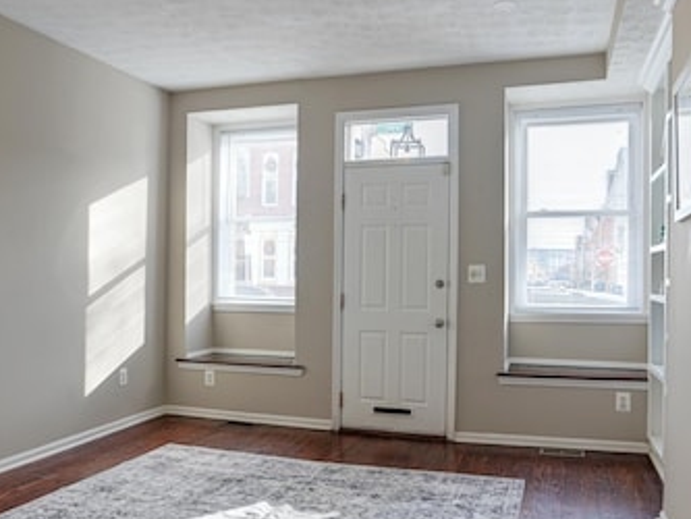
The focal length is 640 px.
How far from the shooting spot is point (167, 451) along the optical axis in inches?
160

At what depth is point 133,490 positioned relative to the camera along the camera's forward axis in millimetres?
3297

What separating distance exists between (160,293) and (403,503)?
113 inches

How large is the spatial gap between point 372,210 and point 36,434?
2692 mm

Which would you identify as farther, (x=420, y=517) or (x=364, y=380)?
(x=364, y=380)

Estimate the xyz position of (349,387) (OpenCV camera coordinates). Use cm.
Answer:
(3, 97, 476)

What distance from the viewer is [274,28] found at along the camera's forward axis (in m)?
3.91

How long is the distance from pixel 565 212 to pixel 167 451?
10.8 ft

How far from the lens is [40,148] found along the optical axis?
3.96 m

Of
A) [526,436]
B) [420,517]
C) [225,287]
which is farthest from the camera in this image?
[225,287]

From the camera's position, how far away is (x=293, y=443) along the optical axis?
4.38 meters

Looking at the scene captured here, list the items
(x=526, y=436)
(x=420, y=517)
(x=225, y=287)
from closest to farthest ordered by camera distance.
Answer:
(x=420, y=517), (x=526, y=436), (x=225, y=287)

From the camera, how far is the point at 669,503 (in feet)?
9.14

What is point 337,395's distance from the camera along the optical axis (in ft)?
15.6

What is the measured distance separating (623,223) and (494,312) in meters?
1.19

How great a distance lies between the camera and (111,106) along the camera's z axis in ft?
15.1

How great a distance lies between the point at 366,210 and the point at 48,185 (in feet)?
7.03

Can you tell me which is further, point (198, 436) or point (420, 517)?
point (198, 436)

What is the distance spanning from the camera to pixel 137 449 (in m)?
4.13

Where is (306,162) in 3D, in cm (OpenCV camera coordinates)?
(-30, -73, 492)

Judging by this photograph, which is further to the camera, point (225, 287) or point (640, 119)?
point (225, 287)

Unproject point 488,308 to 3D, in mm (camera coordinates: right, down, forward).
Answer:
(999, 348, 4459)

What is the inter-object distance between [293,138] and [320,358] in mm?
1922
